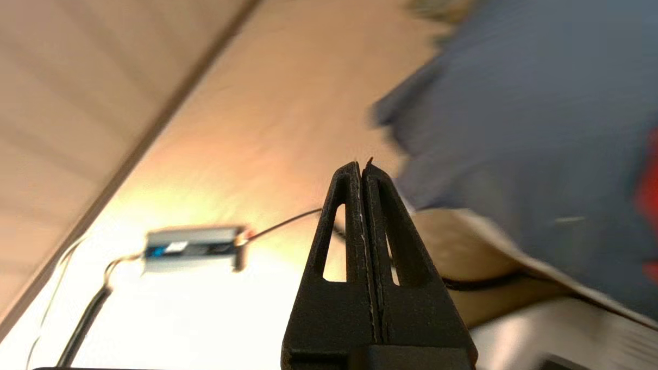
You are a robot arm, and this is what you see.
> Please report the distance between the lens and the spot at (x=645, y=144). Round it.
28 centimeters
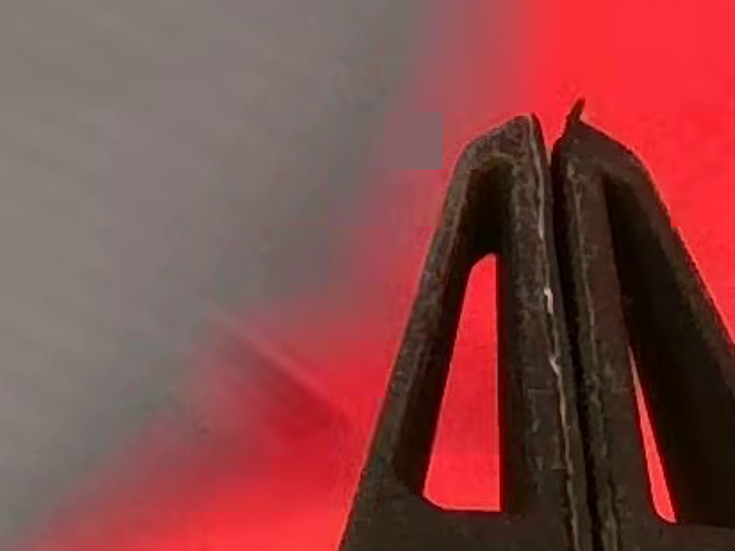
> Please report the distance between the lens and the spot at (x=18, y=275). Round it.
21 centimeters
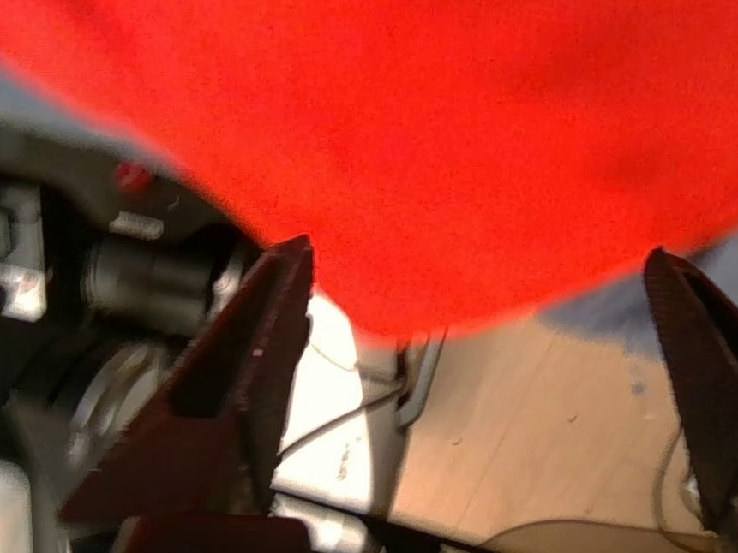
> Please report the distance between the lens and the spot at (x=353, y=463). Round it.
65 centimeters
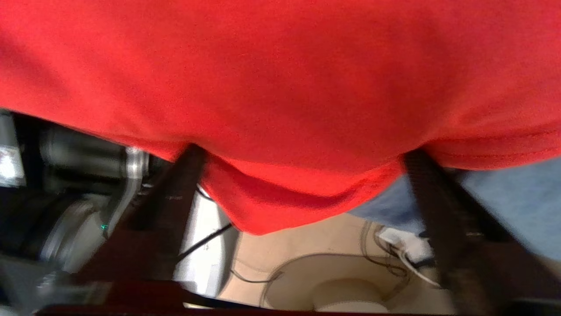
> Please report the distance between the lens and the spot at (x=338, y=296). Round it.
116 centimeters
